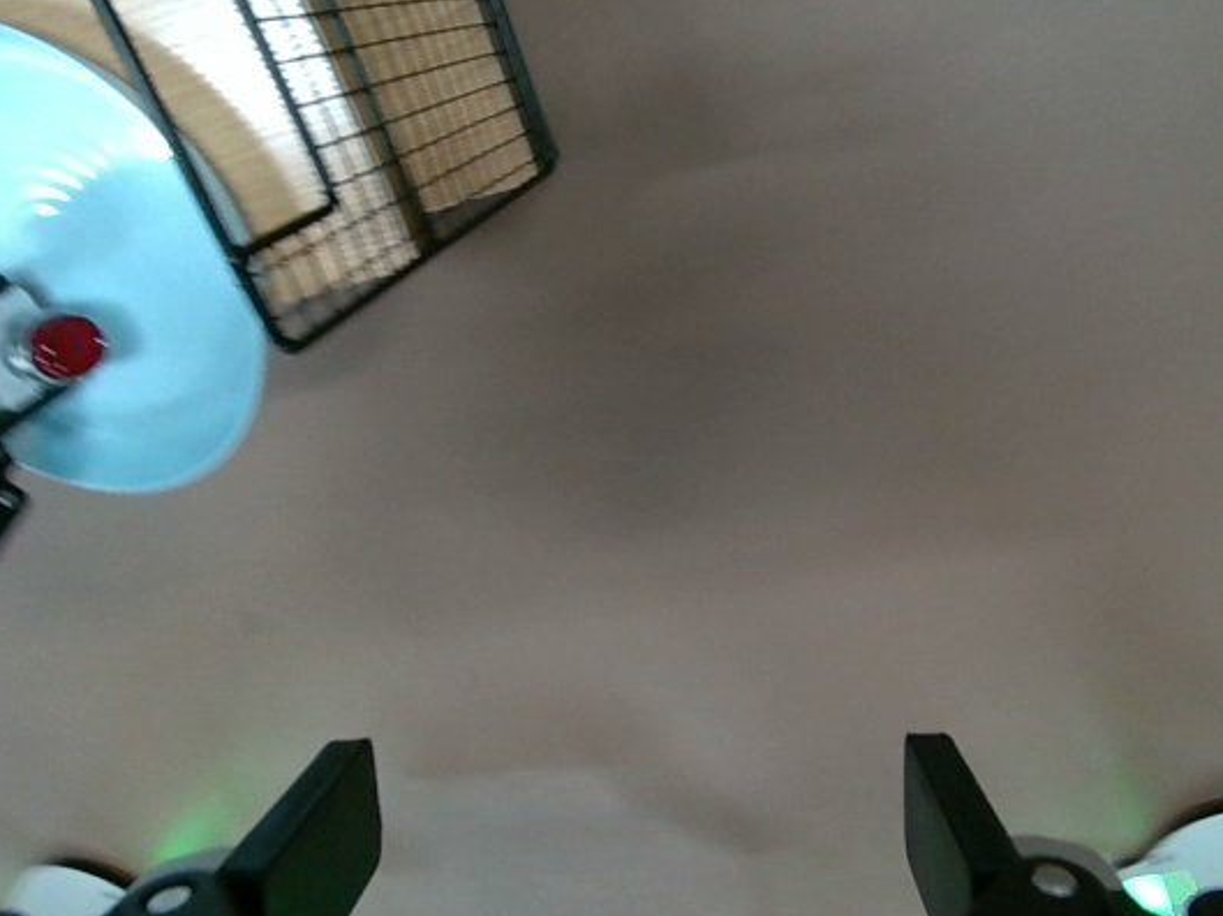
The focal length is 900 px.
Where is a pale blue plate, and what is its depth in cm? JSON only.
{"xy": [77, 204], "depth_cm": 36.1}
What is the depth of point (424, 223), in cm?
33.2
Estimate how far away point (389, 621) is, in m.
0.636
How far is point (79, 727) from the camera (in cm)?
76.5
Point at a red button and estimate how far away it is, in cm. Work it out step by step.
Pixel: (65, 343)
Opposite edges: (57, 317), (76, 374)
Apparent size = sqrt((76 - 57)^2 + (374 - 317)^2) = 60 px
True size: about 2.7 cm
Depth = focal length * true size / apparent size = 900 * 2.7 / 60 = 40.5 cm
